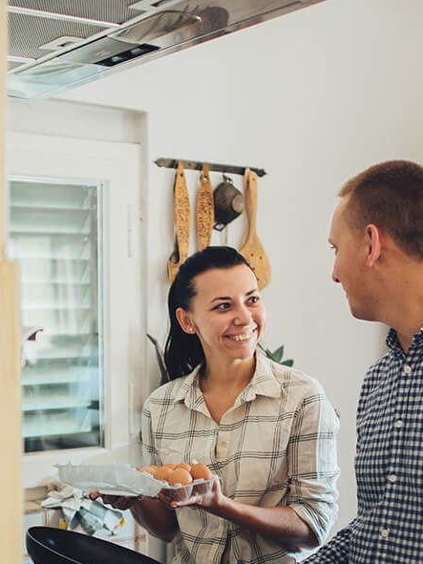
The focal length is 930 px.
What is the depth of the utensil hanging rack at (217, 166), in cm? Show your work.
Opposite edges: (154, 162), (266, 172)
Real span ≈ 34.1 cm
Apparent span = √((266 − 154)² + (172 − 162)²) = 112 px
Distance = focal length × real span / apparent span = 930 × 34.1 / 112 = 283.2 cm
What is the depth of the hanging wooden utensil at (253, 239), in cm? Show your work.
Opposite edges: (246, 169), (262, 289)
Real span ≈ 38.4 cm
Apparent span = √((262 − 246)² + (289 − 169)²) = 121 px
Distance = focal length × real span / apparent span = 930 × 38.4 / 121 = 295.1 cm
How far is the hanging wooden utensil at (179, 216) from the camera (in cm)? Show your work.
Opposite edges: (181, 162), (171, 284)
Real span ≈ 36.6 cm
Apparent span = √((181 − 171)² + (284 − 162)²) = 122 px
Distance = focal length × real span / apparent span = 930 × 36.6 / 122 = 279.0 cm
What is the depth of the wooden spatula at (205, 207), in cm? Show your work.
Opposite edges: (204, 164), (204, 248)
Real span ≈ 25.7 cm
Apparent span = 248 − 164 = 84 px
Distance = focal length × real span / apparent span = 930 × 25.7 / 84 = 284.5 cm
